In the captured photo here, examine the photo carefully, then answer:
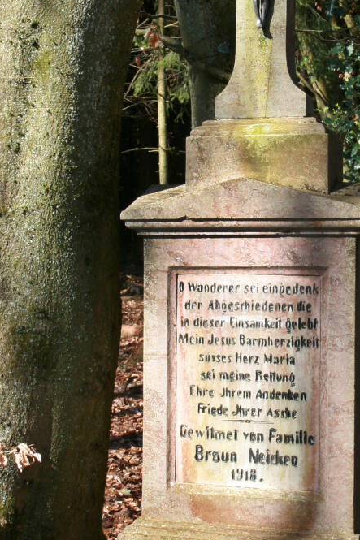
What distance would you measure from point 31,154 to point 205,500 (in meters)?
1.84

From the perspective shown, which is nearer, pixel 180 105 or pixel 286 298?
pixel 286 298

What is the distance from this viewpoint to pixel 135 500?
22.0 feet

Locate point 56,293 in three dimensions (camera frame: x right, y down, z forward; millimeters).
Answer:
(-601, 114, 4689)

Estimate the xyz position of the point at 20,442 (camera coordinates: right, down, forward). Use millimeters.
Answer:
(-769, 834, 4667)

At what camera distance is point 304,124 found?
4343mm

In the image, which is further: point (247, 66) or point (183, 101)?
point (183, 101)

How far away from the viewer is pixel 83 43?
464 centimetres

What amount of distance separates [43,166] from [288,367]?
1.53 metres

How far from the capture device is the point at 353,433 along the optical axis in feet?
13.5

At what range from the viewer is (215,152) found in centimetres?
447

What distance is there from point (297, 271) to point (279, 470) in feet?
2.94

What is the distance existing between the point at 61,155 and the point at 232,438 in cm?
158

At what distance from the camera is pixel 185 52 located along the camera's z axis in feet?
23.3

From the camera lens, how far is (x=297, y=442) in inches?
166

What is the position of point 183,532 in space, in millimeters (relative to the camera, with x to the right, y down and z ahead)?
(17, 1189, 4323)

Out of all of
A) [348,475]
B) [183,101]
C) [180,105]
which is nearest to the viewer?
[348,475]

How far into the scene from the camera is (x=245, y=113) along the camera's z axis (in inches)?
178

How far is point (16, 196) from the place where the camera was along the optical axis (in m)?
4.65

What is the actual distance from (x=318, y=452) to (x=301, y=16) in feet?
26.2

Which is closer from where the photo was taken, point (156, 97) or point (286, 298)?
point (286, 298)

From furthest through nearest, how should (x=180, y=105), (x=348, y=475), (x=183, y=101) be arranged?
(x=180, y=105)
(x=183, y=101)
(x=348, y=475)

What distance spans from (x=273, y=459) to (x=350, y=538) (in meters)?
0.48
